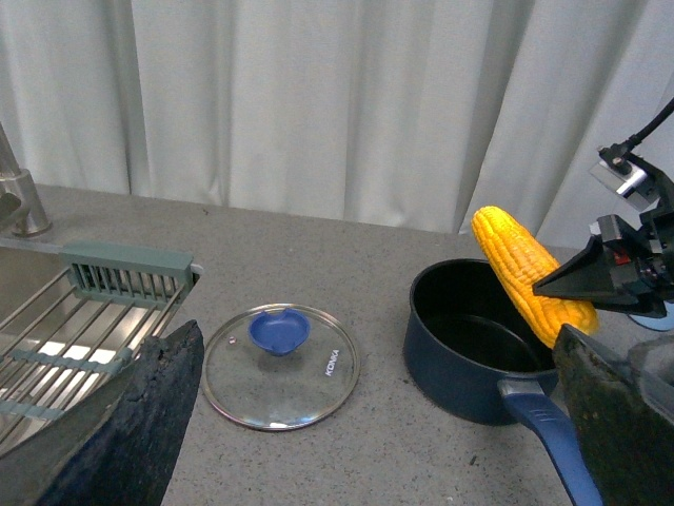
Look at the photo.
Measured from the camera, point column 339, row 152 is sixty-six centimetres away.
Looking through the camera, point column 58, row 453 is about six centimetres away.
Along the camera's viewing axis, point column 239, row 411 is forty centimetres out.
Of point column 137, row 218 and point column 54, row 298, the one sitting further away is point column 137, row 218.
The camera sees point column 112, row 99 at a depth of sixty-seven centimetres.
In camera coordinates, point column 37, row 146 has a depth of seventy-three centimetres.
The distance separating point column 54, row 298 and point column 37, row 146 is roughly thirty-one centimetres.
